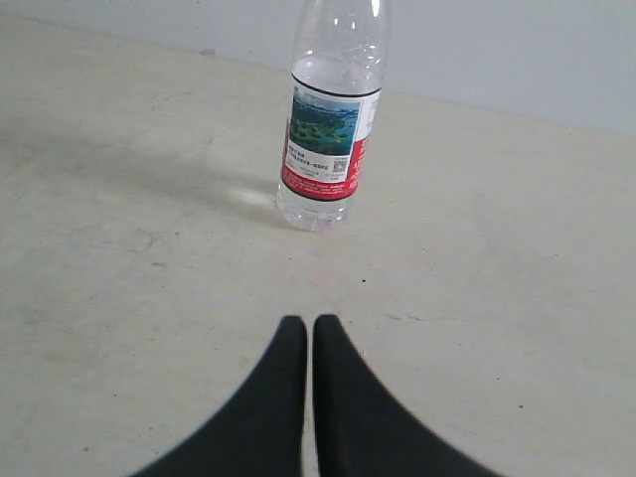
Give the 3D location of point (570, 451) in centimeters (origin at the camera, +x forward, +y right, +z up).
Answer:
(27.9, 14.3, -13.2)

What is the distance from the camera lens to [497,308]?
36.1cm

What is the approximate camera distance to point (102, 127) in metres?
0.481

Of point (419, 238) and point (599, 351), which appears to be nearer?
point (599, 351)

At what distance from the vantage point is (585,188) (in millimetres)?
520

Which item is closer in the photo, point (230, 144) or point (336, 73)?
point (336, 73)

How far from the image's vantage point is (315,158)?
36.8 centimetres

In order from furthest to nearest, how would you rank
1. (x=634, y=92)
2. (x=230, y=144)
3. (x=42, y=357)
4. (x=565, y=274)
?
1. (x=634, y=92)
2. (x=230, y=144)
3. (x=565, y=274)
4. (x=42, y=357)

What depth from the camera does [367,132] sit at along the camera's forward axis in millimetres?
371

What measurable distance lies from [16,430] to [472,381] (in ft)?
0.834

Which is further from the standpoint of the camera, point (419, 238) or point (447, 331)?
point (419, 238)

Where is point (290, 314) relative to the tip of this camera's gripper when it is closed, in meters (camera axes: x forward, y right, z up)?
(0.208, -0.017, -0.033)

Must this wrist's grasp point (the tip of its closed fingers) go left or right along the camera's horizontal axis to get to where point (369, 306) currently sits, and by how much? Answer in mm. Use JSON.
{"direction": "right", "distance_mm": 37}

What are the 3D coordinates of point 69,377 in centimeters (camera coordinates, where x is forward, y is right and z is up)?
(27.3, -13.6, -8.8)

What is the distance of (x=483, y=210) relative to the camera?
0.461m

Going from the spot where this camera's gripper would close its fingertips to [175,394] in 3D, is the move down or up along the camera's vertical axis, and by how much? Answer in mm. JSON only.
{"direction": "down", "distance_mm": 66}

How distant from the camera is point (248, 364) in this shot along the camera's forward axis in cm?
29.4

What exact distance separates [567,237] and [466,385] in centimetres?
21.2

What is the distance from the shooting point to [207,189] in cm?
42.6

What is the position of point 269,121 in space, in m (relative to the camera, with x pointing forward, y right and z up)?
(0.542, -0.052, 0.107)

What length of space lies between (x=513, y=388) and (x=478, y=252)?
0.420 ft

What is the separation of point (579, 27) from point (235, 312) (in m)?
0.521

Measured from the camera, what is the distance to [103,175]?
42.0cm

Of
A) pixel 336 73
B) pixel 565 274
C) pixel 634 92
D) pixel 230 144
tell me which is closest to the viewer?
pixel 336 73

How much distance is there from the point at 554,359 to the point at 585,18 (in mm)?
427

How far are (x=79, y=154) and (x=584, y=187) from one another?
50.1 cm

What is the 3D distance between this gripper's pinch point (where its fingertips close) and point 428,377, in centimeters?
20.8
